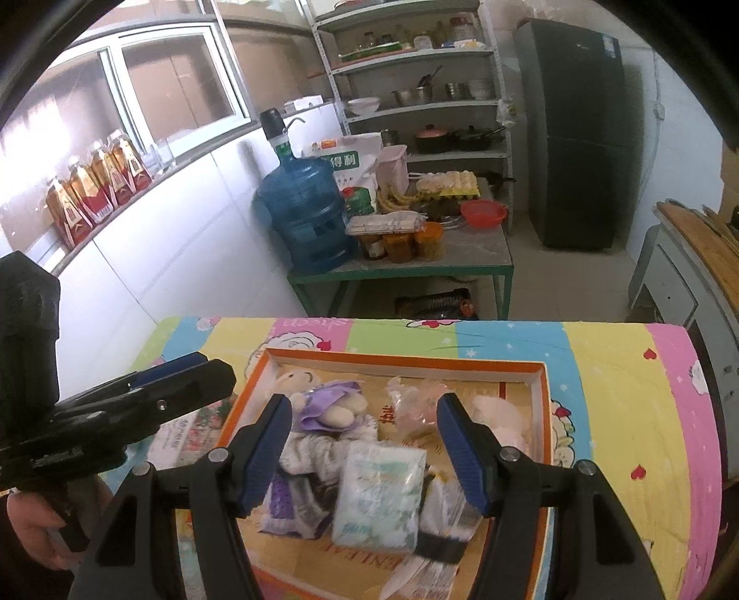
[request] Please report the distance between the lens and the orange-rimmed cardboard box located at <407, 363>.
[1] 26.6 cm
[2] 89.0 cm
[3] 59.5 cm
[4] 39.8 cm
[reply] [1] 26.6 cm
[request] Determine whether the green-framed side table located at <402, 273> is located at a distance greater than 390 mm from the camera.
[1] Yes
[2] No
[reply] [1] Yes
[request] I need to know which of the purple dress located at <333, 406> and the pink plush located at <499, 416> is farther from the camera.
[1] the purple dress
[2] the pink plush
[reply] [1] the purple dress
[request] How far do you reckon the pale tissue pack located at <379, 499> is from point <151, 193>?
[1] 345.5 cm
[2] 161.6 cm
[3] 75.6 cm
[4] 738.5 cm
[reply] [3] 75.6 cm
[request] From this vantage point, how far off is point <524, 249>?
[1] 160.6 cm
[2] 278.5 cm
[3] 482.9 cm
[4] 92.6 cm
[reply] [1] 160.6 cm
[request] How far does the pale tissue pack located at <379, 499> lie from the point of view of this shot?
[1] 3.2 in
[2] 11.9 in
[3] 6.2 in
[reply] [3] 6.2 in
